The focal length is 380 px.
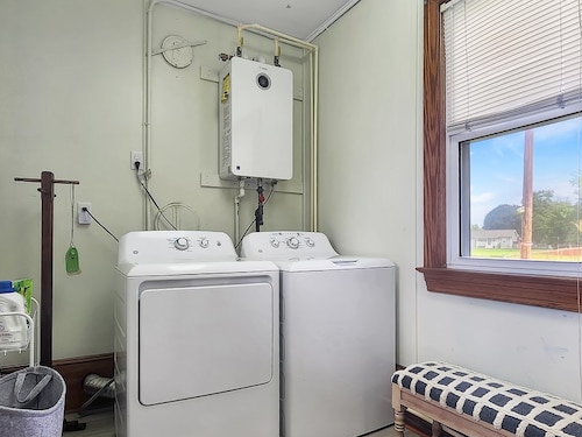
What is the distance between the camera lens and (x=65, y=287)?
85.4 inches

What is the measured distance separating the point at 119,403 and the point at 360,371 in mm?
1140

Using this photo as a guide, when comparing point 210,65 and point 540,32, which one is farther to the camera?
point 210,65

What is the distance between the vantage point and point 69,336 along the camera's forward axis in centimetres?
216

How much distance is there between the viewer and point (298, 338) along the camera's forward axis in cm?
175

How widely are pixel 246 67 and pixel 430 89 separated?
1127mm

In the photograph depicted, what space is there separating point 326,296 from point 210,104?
1547 mm

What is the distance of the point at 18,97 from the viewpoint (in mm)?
2113

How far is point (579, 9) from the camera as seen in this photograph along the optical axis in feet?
4.69

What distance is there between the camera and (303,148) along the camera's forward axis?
295 cm

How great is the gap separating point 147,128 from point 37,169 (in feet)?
2.08

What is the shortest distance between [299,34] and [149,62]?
1.12 m

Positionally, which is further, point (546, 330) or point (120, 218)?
point (120, 218)

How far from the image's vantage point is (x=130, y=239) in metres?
1.93

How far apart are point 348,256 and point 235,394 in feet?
3.53

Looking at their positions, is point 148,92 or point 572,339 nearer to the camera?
point 572,339

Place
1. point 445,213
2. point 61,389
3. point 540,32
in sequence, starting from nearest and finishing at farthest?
point 61,389 < point 540,32 < point 445,213

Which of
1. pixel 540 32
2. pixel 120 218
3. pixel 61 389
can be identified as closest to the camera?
pixel 61 389

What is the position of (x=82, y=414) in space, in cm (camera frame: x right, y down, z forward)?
(-118, 111, 213)

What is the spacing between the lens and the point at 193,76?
2.57 meters

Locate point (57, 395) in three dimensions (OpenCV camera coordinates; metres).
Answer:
(-0.82, 0.62, 1.33)

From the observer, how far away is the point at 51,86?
2.19m

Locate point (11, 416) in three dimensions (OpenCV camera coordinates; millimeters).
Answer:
(-783, 555, 1056)
